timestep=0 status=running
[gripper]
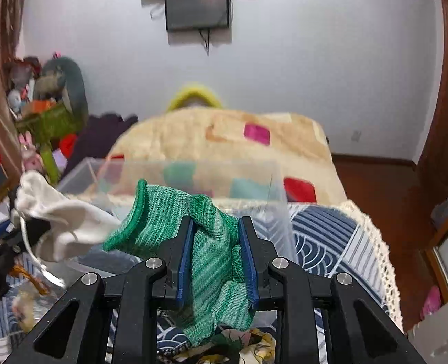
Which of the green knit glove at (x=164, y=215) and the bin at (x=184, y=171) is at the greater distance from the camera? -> the bin
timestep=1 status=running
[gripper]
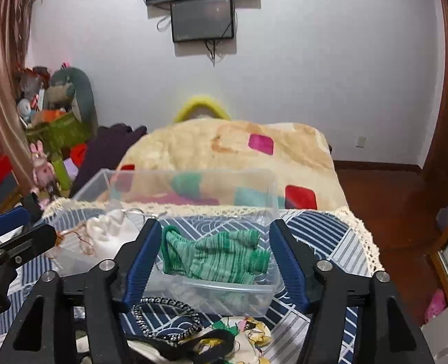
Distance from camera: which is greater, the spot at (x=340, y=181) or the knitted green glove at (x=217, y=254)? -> the spot at (x=340, y=181)
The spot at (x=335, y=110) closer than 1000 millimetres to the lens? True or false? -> false
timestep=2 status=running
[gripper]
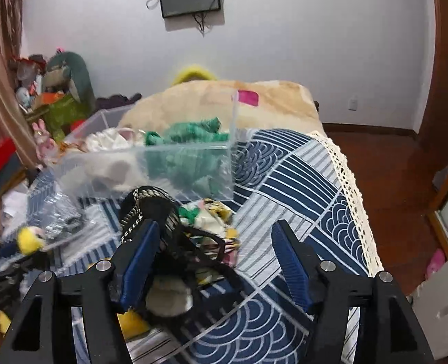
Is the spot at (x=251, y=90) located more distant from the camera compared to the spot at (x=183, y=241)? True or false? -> true
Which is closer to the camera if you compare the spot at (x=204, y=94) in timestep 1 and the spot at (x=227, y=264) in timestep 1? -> the spot at (x=227, y=264) in timestep 1
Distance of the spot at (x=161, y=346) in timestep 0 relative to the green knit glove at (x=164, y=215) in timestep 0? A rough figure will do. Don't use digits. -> one hundred twenty-seven millimetres
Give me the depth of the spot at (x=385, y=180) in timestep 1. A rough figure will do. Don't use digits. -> one thousand four hundred sixty-four millimetres
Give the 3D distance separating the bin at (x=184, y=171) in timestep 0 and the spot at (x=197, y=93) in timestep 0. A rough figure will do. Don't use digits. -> one thousand two hundred thirty-two millimetres
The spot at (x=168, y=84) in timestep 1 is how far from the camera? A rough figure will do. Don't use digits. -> one thousand three hundred fifty-two millimetres
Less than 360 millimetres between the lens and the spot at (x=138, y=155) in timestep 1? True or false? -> false
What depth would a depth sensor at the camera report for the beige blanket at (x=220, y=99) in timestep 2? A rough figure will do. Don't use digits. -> six hundred ninety-four millimetres
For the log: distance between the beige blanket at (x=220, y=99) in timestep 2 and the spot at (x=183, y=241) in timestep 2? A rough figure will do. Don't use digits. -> six hundred thirty-four millimetres
